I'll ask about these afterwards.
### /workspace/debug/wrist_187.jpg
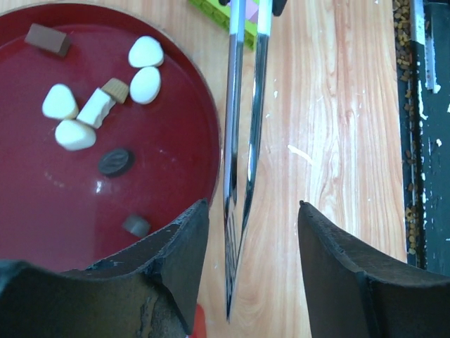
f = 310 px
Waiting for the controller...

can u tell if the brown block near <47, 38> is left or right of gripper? Left
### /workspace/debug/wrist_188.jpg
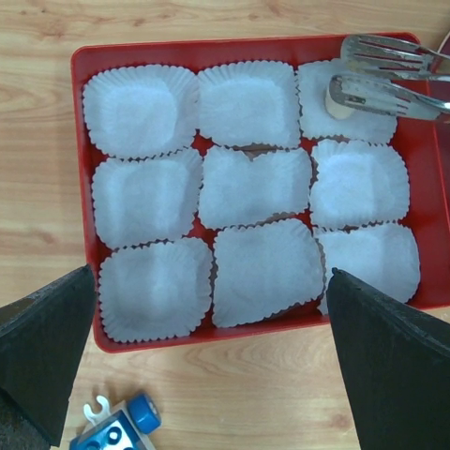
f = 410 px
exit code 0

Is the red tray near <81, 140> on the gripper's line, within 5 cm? No
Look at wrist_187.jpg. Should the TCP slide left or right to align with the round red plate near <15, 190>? Left
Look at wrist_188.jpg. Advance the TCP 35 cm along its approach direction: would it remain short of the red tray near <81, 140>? No
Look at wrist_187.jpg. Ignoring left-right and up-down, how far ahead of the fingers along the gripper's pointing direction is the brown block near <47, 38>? 21.4 cm
